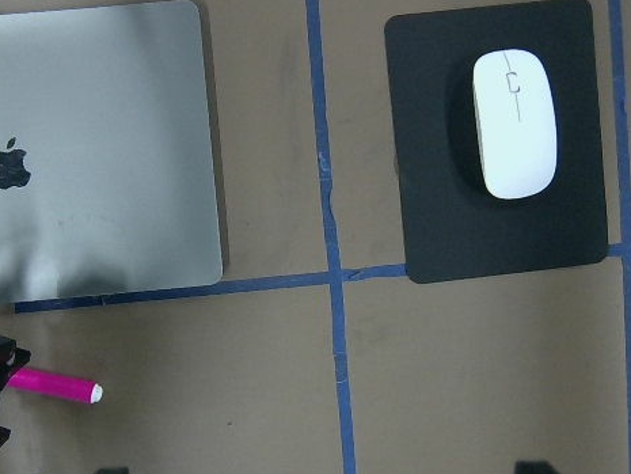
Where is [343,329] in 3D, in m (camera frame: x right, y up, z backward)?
(0.023, -0.074, -0.504)

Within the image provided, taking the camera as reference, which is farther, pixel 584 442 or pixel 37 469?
pixel 584 442

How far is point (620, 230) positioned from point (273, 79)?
306mm

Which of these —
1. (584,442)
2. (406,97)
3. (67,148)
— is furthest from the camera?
(584,442)

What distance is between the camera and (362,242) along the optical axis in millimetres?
502

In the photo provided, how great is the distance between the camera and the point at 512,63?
0.489 metres

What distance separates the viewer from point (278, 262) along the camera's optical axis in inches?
19.51

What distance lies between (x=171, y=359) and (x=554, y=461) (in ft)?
1.073

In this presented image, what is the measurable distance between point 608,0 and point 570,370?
0.976ft

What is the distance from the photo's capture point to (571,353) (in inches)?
20.73

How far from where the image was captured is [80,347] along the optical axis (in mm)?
483

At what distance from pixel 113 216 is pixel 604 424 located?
1.427ft

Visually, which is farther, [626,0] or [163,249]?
[626,0]

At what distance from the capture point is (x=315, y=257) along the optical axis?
0.499m

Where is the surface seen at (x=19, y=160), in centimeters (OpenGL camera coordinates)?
(-22.5, 5.8, -46.6)

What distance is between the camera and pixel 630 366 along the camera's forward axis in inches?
20.96

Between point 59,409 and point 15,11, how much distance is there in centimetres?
30.9

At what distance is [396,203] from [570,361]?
196mm

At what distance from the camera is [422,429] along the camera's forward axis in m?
0.517

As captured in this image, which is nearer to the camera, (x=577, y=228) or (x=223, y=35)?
(x=223, y=35)

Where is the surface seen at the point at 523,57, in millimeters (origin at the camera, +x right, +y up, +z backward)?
(158, 137, -492)

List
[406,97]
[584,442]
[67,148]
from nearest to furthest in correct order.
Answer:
[67,148], [406,97], [584,442]

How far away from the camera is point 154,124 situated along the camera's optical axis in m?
0.475
